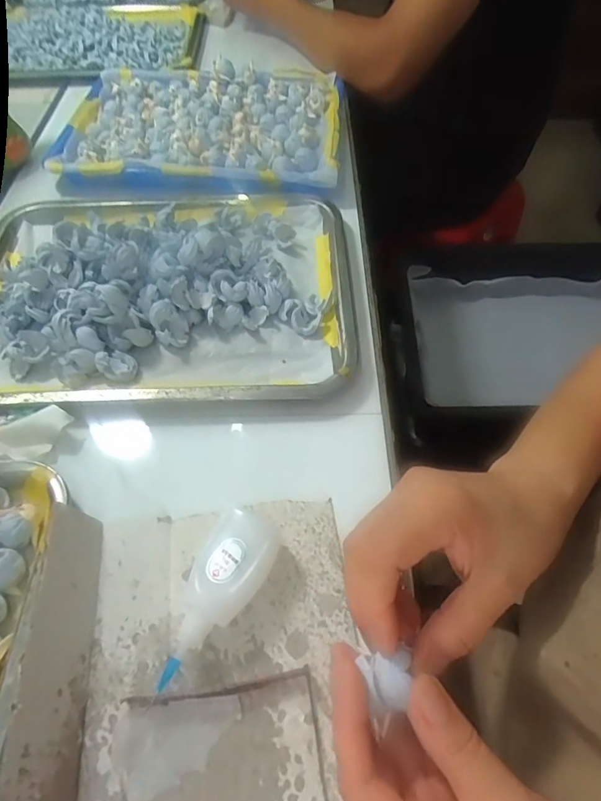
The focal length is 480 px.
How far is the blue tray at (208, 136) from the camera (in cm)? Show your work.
Edge pixels: (57, 138), (339, 146)
True size ≈ 34.0 cm
Size in pixels = √((339 - 57)² + (146 - 138)²) = 282 px
Depth = focal length × true size / size in pixels = 480 × 34.0 / 282 = 57.9 cm
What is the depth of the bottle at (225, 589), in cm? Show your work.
Edge pixels: (266, 519), (157, 689)
True size ≈ 12.1 cm
Size in pixels = √((266 - 157)² + (689 - 519)²) = 202 px
Depth = focal length × true size / size in pixels = 480 × 12.1 / 202 = 28.8 cm
